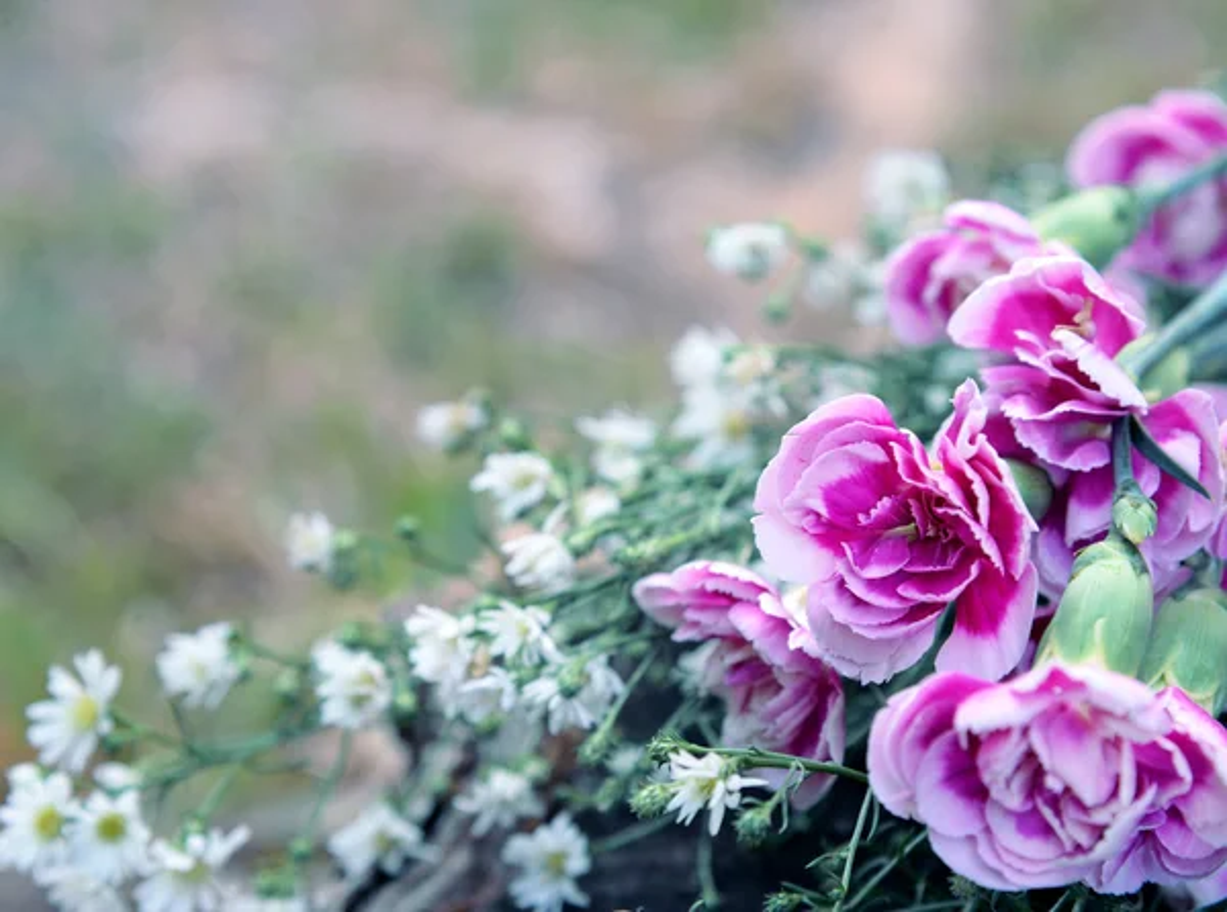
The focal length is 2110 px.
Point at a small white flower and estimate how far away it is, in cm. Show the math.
Pixel: (74, 712)
Endpoints: (50, 765), (101, 653)
Span in the image = sqrt((101 - 50)**2 + (765 - 653)**2) = 123 px
Real span ~ 2.3 cm
Depth = focal length * real span / span in the image = 2110 * 2.3 / 123 = 39.5 cm
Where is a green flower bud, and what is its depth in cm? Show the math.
Pixel: (1103, 610)
Endpoints: (1080, 663), (1129, 542)
Span in the image = sqrt((1129 - 1080)**2 + (663 - 542)**2) = 131 px
Real span ~ 1.9 cm
Depth = focal length * real span / span in the image = 2110 * 1.9 / 131 = 30.6 cm
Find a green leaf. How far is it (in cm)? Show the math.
Pixel: (1162, 459)
Endpoints: (1129, 426), (1209, 495)
Span in the image = sqrt((1209 - 1129)**2 + (495 - 426)**2) = 106 px
Real span ~ 1.7 cm
Depth = focal length * real span / span in the image = 2110 * 1.7 / 106 = 33.8 cm
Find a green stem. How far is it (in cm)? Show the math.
Pixel: (776, 759)
Endpoints: (677, 743), (868, 778)
Span in the image = sqrt((868 - 677)**2 + (778 - 743)**2) = 194 px
Real span ~ 3.0 cm
Depth = focal length * real span / span in the image = 2110 * 3.0 / 194 = 32.6 cm
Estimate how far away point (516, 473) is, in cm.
40.1
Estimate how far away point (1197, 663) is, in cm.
31.6
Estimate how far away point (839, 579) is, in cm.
32.0
